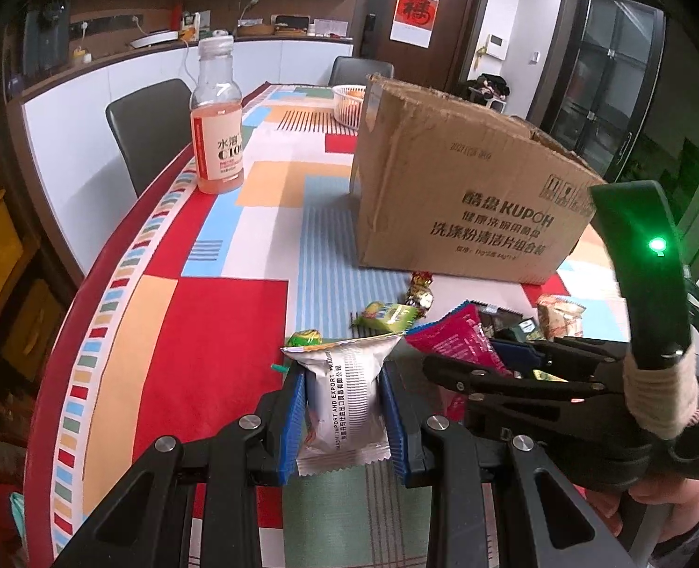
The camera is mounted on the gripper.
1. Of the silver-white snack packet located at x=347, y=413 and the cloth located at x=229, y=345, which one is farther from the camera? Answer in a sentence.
The cloth lies farther out.
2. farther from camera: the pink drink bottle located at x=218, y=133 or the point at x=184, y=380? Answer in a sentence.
The pink drink bottle located at x=218, y=133 is the more distant one.
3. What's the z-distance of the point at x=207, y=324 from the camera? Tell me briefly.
Roughly 7.8 inches.
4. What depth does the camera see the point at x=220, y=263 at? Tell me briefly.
Somewhere near 9.5 inches.
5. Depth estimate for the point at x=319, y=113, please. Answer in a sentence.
The camera is 24.4 inches from the point at x=319, y=113.
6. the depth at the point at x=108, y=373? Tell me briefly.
Estimated at 5.8 inches.
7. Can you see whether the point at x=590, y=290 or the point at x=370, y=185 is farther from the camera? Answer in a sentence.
I'd go with the point at x=590, y=290.
